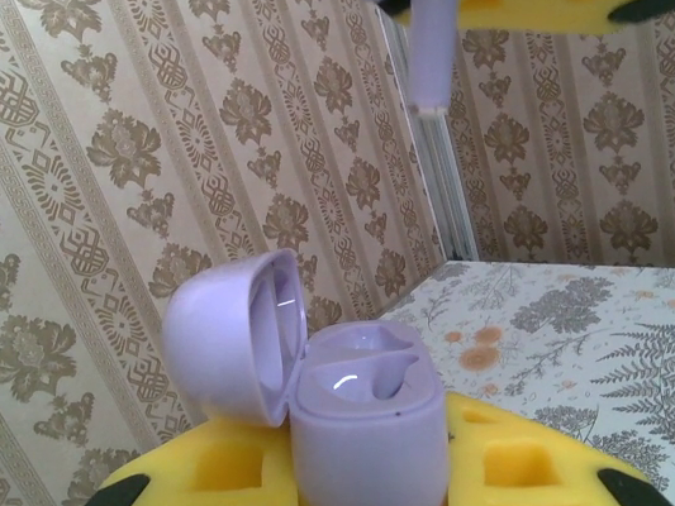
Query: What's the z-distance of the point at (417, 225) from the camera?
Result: 750 millimeters
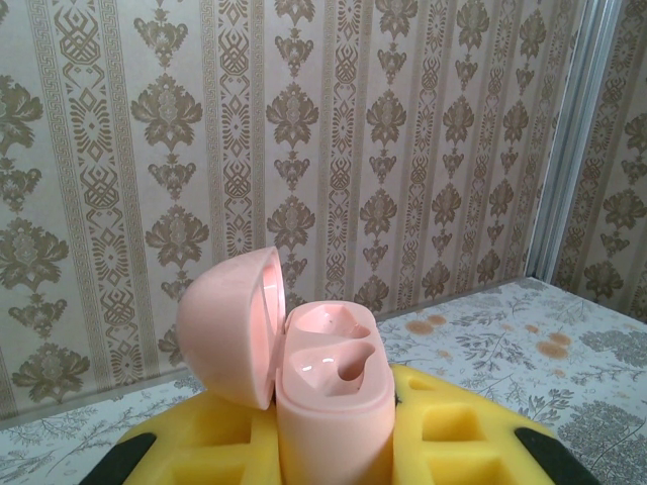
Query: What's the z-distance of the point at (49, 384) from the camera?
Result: 424 millimeters
